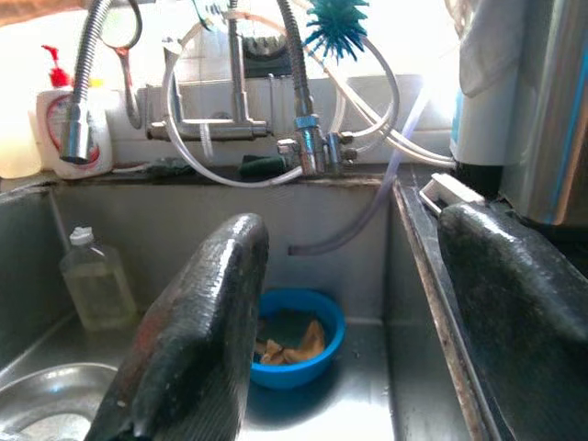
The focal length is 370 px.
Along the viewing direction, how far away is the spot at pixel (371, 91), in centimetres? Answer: 49.6cm
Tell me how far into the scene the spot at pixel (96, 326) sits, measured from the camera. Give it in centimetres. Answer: 55.2cm
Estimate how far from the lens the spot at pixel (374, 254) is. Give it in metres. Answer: 0.498m
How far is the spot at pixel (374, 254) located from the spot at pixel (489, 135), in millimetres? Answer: 211mm
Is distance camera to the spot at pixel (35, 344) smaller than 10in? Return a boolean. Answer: false
